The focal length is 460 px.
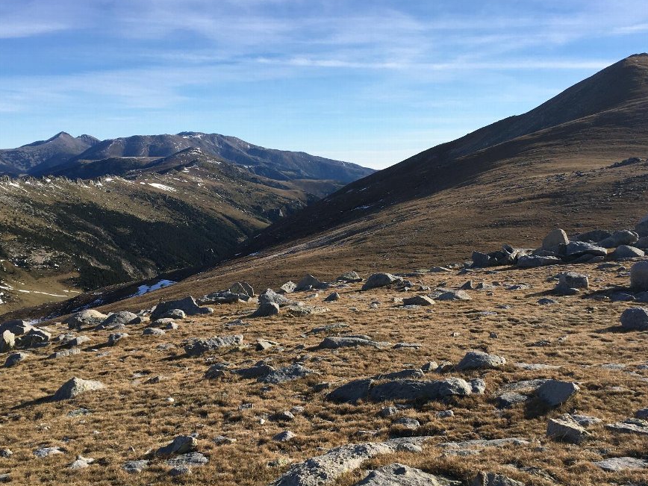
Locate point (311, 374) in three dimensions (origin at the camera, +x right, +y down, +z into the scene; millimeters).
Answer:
(-624, 6748, 23683)

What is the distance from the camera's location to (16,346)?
36.7 metres

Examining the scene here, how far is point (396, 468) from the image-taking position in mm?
13173

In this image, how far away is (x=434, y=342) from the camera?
2702cm

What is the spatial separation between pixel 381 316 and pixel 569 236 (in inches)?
1414

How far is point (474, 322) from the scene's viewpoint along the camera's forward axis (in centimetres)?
3072

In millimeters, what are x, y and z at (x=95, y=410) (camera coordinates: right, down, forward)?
(-11036, 8116, 22409)

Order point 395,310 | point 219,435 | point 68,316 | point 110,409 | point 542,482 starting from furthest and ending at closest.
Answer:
point 68,316 → point 395,310 → point 110,409 → point 219,435 → point 542,482

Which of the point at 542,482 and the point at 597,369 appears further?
the point at 597,369

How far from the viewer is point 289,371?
79.2 ft

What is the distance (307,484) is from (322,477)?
540mm

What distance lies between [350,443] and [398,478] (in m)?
3.86

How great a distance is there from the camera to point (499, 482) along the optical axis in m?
12.2

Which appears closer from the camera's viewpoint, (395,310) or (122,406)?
(122,406)

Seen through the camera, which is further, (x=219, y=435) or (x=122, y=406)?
(x=122, y=406)

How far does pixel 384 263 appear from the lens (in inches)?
2452

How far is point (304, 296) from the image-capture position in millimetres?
47713

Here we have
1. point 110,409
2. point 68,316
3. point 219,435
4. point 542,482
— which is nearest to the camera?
point 542,482

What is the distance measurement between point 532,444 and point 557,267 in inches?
1349

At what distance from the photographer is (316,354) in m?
26.8

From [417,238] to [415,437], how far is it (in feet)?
185

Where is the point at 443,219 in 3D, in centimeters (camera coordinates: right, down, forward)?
(2074, -406, 7960)

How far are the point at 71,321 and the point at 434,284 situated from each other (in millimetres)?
35256
